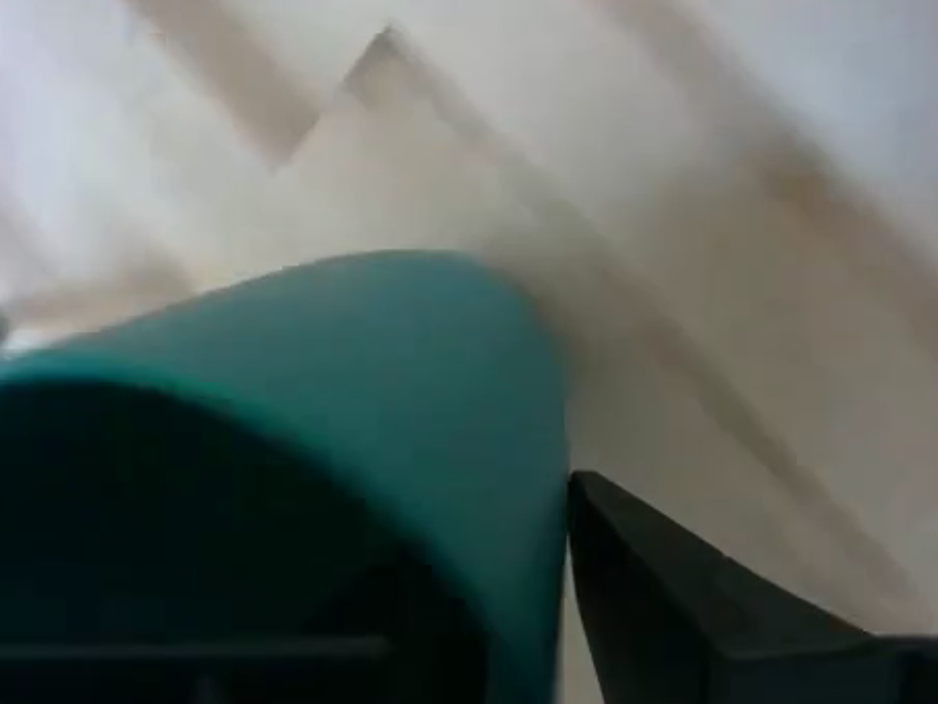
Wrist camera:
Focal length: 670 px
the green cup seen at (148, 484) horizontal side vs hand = left
